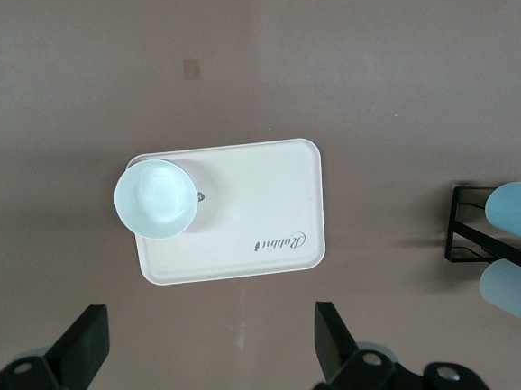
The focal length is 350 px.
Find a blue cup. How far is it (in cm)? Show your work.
Pixel: (507, 211)
Edge pixels: (502, 185), (502, 231)
Span in pixels = 231 − 185 = 46 px
True span ≈ 6.6 cm
Depth = focal length × true span ÷ span in pixels = 350 × 6.6 ÷ 46 = 50.2 cm
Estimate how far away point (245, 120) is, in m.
0.55
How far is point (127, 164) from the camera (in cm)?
55.2
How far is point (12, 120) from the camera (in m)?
0.53
